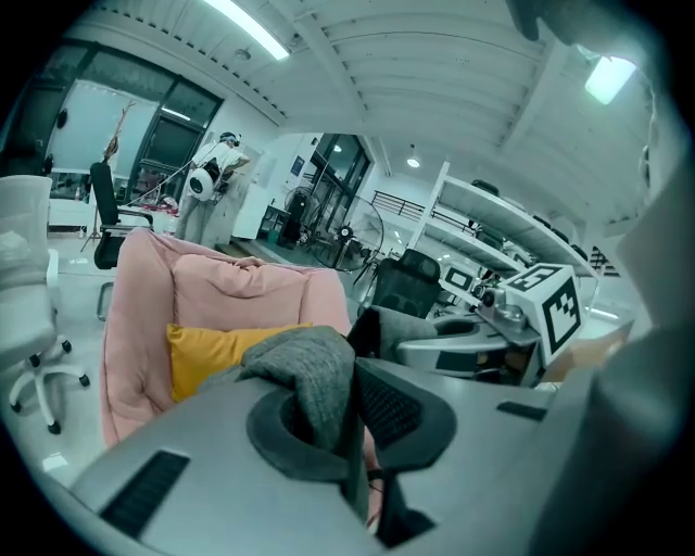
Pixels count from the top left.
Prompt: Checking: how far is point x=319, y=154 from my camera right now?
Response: Roughly 4.14 metres.

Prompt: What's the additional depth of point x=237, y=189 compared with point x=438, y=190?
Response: Around 1.11 metres, I think.

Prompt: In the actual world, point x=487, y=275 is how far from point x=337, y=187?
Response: Roughly 5.46 metres.

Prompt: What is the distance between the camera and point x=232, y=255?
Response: Somewhere near 2.34 metres.

